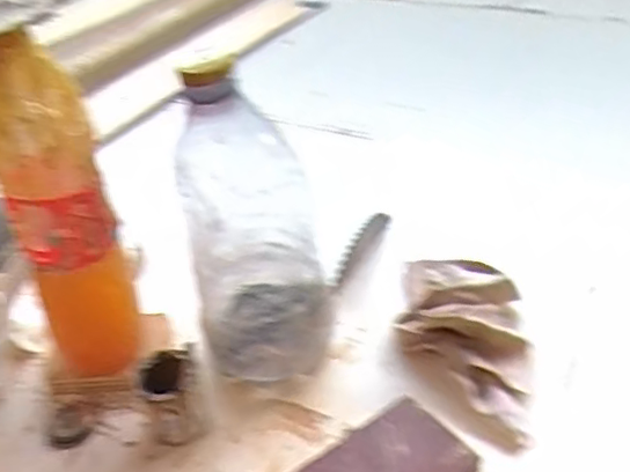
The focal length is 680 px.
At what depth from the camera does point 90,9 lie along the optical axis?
1.29 m

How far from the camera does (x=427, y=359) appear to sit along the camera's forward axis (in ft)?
1.95

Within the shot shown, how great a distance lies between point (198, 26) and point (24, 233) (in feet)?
2.71

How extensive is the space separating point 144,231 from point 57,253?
2.453ft

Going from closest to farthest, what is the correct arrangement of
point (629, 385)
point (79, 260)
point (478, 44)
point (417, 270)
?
point (79, 260) < point (629, 385) < point (417, 270) < point (478, 44)

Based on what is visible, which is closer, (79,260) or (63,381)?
(79,260)

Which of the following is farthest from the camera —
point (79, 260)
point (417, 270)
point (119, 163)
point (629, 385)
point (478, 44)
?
point (478, 44)

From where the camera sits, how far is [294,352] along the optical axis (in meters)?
0.58

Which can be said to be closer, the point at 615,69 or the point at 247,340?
the point at 247,340

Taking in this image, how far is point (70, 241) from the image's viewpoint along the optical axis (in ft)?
1.67

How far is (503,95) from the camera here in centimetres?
156.0

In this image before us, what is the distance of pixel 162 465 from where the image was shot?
543 mm

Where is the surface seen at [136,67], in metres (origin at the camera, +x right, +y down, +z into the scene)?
(-0.311, -0.293, 1.179)

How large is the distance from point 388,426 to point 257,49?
0.89 meters

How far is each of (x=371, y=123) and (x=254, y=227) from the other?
34.17 inches

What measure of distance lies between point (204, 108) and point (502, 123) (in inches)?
50.35

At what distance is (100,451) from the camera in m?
0.56

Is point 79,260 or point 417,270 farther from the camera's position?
point 417,270

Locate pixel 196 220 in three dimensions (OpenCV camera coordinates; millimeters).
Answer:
(-99, -13, 565)

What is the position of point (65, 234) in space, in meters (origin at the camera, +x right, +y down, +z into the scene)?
(-0.186, -0.001, 0.504)

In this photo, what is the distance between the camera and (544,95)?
5.126 feet

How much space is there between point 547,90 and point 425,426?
1213 mm

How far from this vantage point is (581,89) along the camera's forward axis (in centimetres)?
153.0
